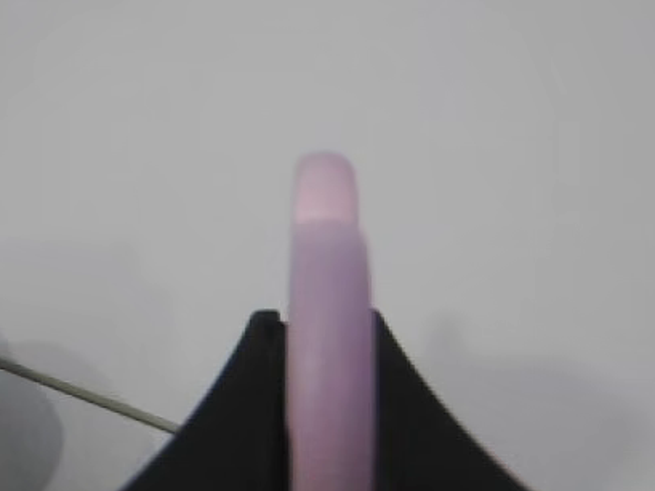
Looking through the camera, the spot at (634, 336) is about 31.8 centimetres away.
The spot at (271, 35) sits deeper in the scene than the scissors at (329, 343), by 43.2 centimetres.
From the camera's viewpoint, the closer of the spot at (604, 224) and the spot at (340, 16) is the spot at (604, 224).
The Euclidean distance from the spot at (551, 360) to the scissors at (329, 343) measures 24.8 centimetres.
